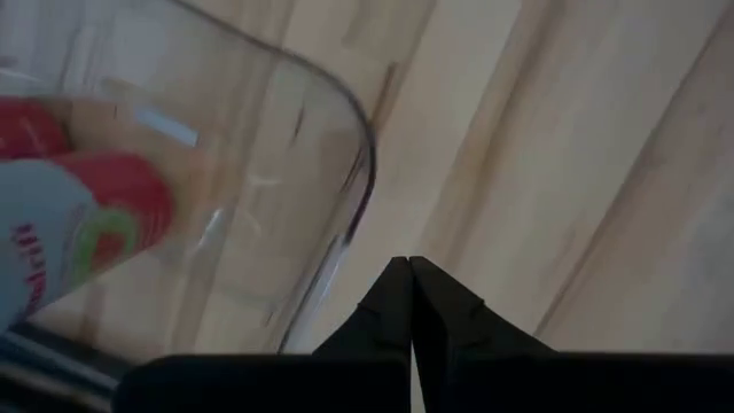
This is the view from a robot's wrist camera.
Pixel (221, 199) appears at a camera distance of 23.4 cm.
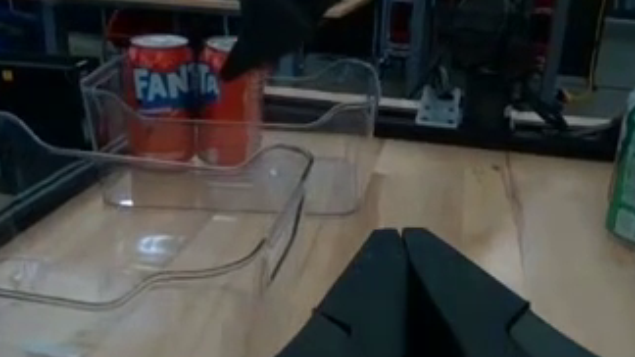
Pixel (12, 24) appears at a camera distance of 332.4 cm.
